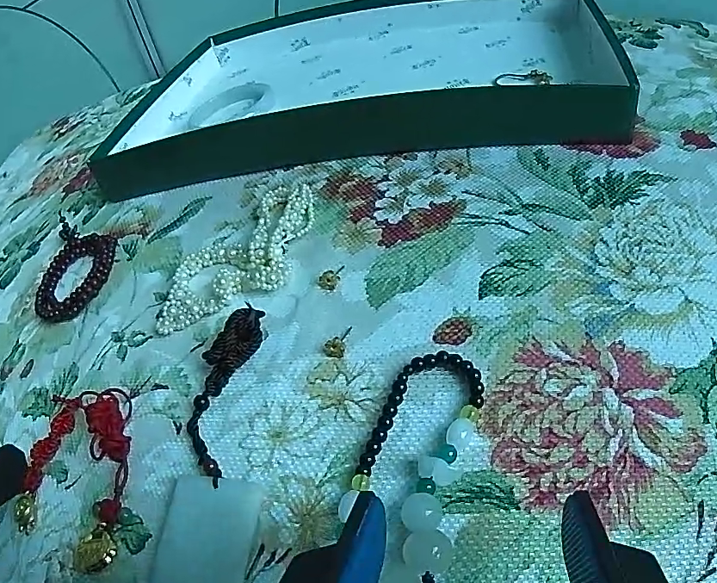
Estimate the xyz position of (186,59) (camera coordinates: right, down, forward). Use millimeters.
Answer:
(-160, -207, 425)

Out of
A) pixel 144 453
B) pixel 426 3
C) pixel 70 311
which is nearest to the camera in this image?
pixel 144 453

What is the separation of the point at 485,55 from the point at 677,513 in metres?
0.332

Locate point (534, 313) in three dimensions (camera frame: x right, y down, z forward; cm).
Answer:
(6.5, 0.8, 18.8)

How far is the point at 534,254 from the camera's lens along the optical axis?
0.685ft

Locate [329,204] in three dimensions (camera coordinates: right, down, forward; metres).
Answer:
(-0.016, -0.044, 0.265)

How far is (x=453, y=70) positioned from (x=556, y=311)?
0.750 feet

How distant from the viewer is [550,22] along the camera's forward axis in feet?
1.271

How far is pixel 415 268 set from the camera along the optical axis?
0.219 metres

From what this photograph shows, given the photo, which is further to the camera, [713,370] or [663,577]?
[713,370]

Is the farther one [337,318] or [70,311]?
[70,311]

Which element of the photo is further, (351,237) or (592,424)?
(351,237)

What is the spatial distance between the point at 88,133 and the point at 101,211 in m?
0.211

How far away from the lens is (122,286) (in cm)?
27.3

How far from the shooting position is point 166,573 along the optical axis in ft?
0.496

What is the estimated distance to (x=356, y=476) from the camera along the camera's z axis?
16.1 cm

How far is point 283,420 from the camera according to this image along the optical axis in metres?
0.185

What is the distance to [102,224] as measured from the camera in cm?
33.0

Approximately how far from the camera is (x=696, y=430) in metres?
0.140

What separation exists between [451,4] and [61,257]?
34.9 centimetres

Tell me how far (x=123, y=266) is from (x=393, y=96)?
0.565 feet

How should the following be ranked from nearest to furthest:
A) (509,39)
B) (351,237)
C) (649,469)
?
(649,469)
(351,237)
(509,39)

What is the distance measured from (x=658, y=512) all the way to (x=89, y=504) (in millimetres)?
208
